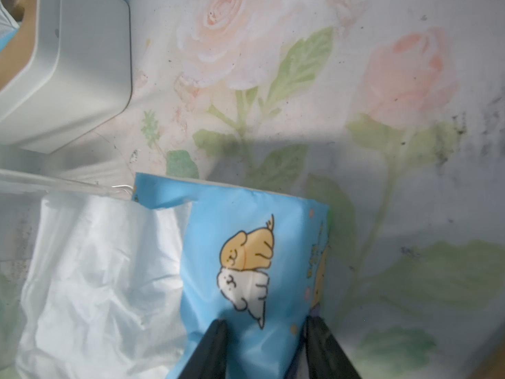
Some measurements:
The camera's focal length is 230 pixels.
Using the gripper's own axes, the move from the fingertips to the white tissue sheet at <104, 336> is 2.7 in to the left, 0.3 in down and 0.0 in forward.
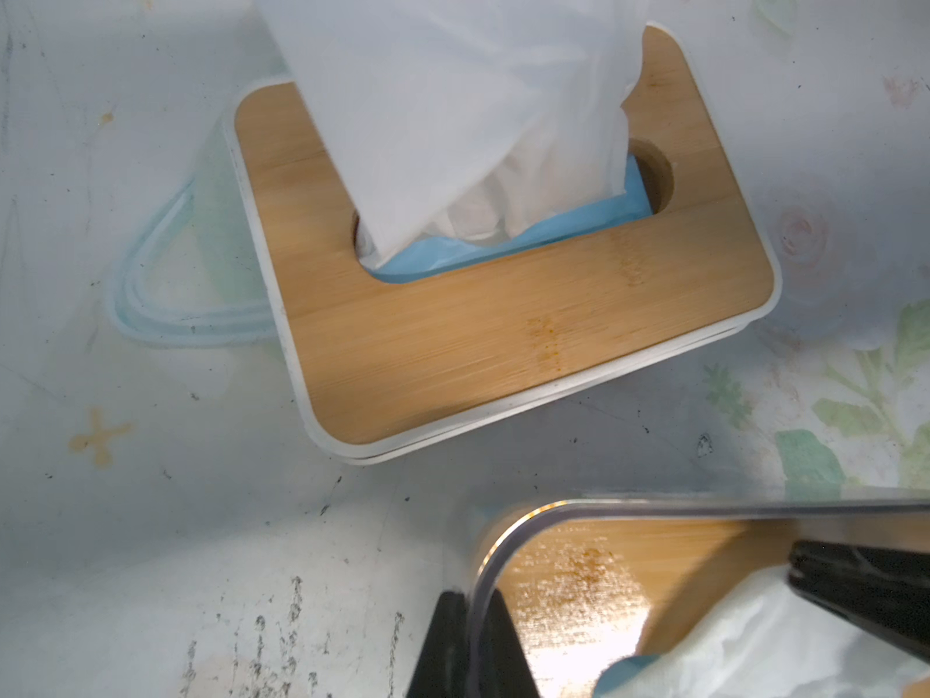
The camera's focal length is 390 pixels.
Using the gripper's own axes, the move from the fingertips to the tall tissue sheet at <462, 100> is 0.1 in to the left, 3.8 in up and 0.4 in forward.
